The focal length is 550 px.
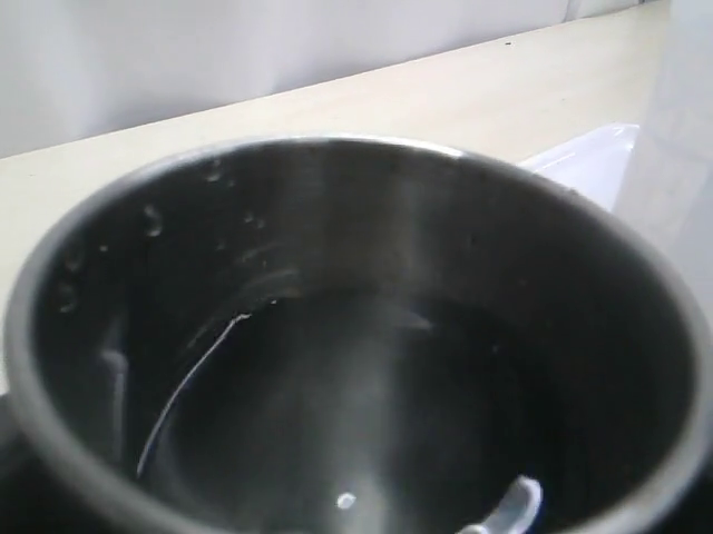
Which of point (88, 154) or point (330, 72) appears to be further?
point (330, 72)

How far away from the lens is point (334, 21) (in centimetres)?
52.1

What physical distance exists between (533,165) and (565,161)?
0.03 metres

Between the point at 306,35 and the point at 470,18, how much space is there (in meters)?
0.23

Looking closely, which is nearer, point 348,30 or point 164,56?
point 164,56

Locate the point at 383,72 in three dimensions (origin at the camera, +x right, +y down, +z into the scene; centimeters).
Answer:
(3.0, -17.3, 55.9)

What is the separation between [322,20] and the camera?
1.678 feet

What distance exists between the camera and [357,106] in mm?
489

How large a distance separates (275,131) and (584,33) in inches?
18.52

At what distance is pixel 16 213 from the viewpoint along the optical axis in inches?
13.47

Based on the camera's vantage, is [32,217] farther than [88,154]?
No

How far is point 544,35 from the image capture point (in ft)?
2.26

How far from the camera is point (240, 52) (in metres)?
0.47

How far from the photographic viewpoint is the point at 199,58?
0.45 m

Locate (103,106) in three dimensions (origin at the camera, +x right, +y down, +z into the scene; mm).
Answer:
(-193, -105, 425)

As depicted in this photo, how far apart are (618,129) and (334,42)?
10.54 inches

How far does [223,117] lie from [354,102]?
0.384 ft

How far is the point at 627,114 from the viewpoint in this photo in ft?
1.62

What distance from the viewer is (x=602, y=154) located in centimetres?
42.7

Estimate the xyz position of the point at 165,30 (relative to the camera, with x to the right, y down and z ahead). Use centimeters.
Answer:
(-14.6, -16.3, 42.6)

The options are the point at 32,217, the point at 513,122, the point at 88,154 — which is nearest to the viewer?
the point at 32,217

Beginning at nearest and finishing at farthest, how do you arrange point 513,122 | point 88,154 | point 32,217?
point 32,217
point 88,154
point 513,122

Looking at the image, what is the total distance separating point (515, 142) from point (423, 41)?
21.9cm
